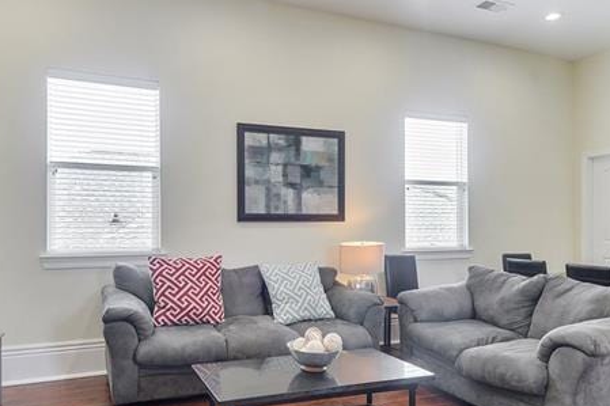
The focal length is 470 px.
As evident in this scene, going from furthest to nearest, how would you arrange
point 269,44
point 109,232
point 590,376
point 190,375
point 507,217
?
point 507,217 → point 269,44 → point 109,232 → point 190,375 → point 590,376

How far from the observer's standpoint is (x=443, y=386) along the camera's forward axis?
319cm

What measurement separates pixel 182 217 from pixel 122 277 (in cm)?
77

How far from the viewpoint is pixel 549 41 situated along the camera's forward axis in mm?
5597

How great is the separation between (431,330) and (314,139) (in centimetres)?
207

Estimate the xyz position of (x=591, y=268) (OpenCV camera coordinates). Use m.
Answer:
(2.03, 0.47, 3.51)

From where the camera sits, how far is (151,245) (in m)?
3.86

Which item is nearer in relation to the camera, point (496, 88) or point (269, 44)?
point (269, 44)

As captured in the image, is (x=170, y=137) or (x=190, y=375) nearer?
(x=190, y=375)

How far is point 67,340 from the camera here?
3.48 metres

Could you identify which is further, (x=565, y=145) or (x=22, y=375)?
(x=565, y=145)

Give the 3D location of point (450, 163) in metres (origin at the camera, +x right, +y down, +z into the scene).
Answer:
(1.57, -0.42, 5.34)

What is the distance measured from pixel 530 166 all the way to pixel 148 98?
4.37 meters

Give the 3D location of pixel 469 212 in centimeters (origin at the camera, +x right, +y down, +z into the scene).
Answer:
(179, 12, 535)

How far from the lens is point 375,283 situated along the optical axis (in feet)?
14.6

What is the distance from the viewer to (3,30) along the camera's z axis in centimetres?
345

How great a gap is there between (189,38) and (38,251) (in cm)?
216

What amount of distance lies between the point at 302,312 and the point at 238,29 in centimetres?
256

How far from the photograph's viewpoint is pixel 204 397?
309cm

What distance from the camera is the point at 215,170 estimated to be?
4.10 meters

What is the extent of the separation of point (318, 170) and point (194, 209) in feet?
4.11

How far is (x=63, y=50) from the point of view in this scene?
3.62 m

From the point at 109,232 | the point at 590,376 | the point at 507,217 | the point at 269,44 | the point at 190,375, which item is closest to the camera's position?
the point at 590,376
